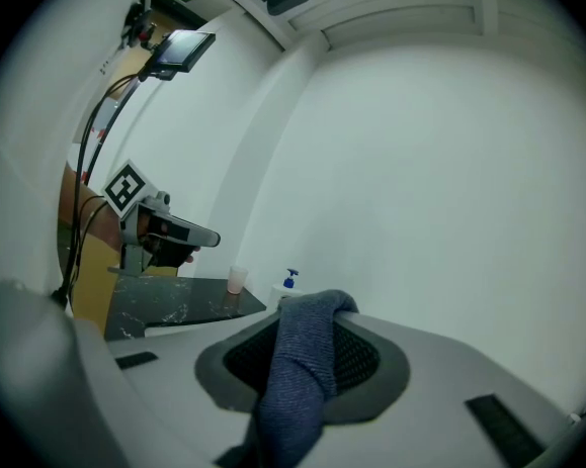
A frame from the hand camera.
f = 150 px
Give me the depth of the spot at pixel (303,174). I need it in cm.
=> 62.9
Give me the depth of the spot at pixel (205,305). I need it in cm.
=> 43.9
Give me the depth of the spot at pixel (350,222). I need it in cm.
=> 46.1
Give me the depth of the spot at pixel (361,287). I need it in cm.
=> 39.7
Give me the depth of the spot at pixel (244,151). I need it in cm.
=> 67.8
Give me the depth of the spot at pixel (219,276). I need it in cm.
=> 71.9
